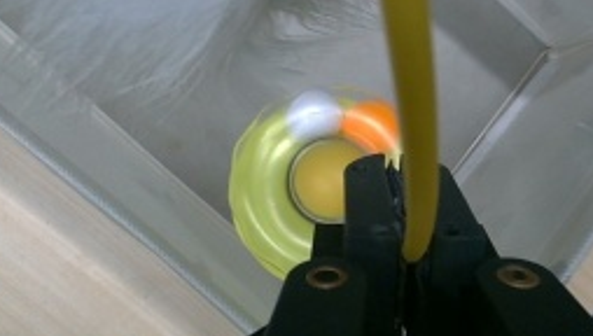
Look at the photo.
Between point (365, 31) and point (68, 180), the nearer to the camera turns out to be point (68, 180).
Between point (549, 281) and point (15, 152), the one lying at greater depth is point (15, 152).
Going straight from point (365, 31) to point (68, 180) covers 25.9 cm.
Point (456, 267) lies at roughly 7.9 cm from the camera.
The distance between the lens and point (103, 108) is 38.2 cm.
The actual distance between point (456, 267) and point (360, 38) is close to 32.5 cm.
Along the camera's viewing axis, point (360, 38) is 38.2 cm out.
